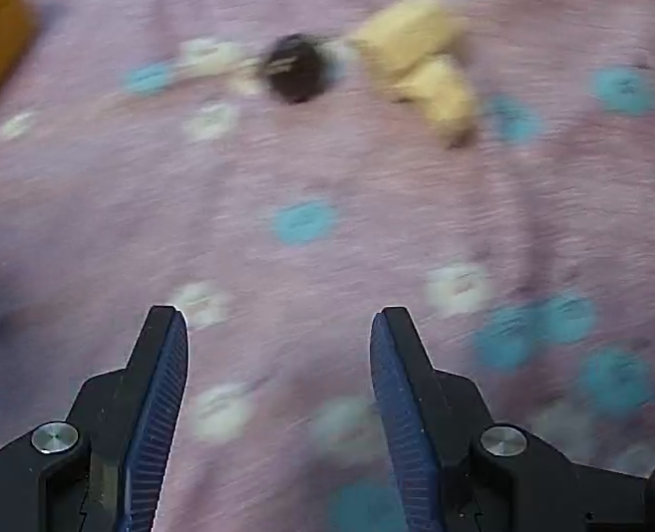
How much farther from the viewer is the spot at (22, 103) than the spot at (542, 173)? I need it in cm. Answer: ~6.5 centimeters
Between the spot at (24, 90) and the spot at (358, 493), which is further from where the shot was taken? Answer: the spot at (24, 90)
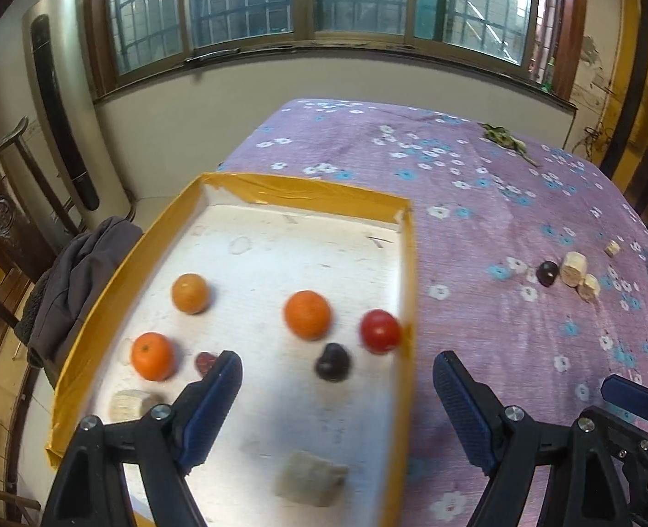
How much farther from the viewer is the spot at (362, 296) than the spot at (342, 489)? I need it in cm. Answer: ~9.9 centimeters
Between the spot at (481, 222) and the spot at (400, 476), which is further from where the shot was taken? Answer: the spot at (481, 222)
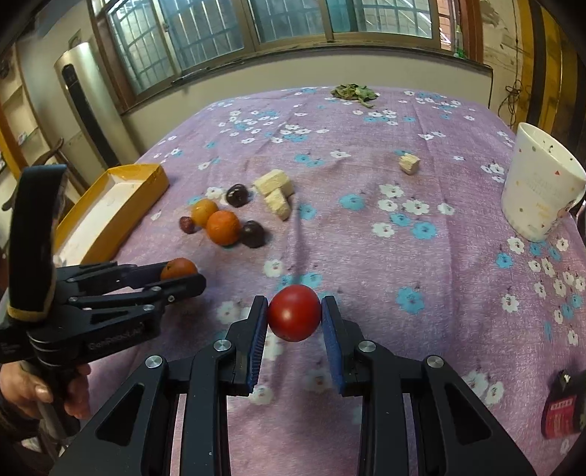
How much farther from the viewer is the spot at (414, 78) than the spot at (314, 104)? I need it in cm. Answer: ~39.9 centimeters
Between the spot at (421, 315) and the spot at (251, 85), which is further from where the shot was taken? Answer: the spot at (251, 85)
